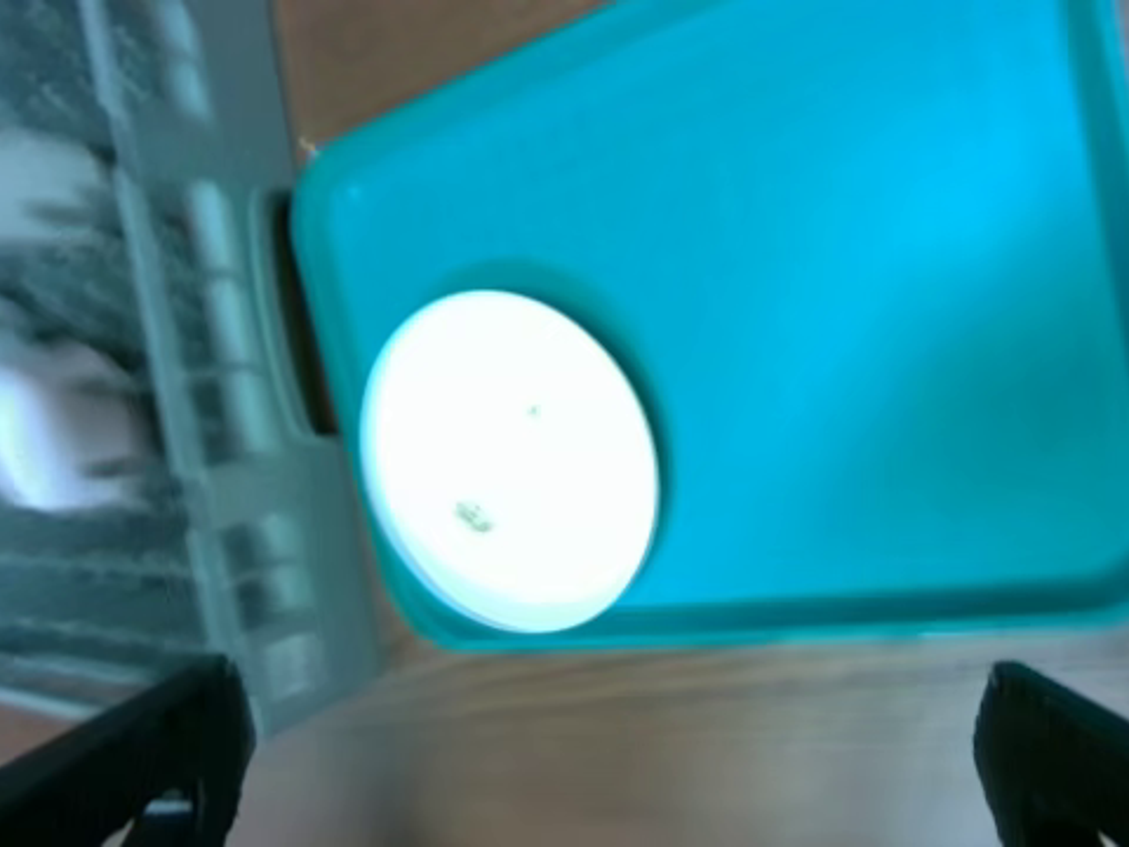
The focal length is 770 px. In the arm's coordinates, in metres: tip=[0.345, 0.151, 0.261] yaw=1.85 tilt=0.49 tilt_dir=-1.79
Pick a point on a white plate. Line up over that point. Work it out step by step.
White plate: pixel (509, 457)
Spot straight below the gripper: (875, 390)
Error right in the image: about -0.186 m
Error up in the image: about -0.050 m
Image right, in the arm's axes = (cos(yaw), sin(yaw)) = (cos(1.85), sin(1.85)) = (-0.276, 0.961)
Image up, in the arm's axes = (-sin(yaw), cos(yaw)) = (-0.961, -0.276)
Move = error right * image right + error up * image up = -0.186 * (-0.276, 0.961) + (-0.050) * (-0.961, -0.276) = (0.099, -0.165) m
Goal = tip + move = (0.345, 0.151) + (0.099, -0.165) = (0.444, -0.014) m
Distance to move = sqrt(0.099^2 + (-0.165)^2) = 0.192 m
Lined up before the move (within 0.02 m)? 0.192 >= 0.02, so no
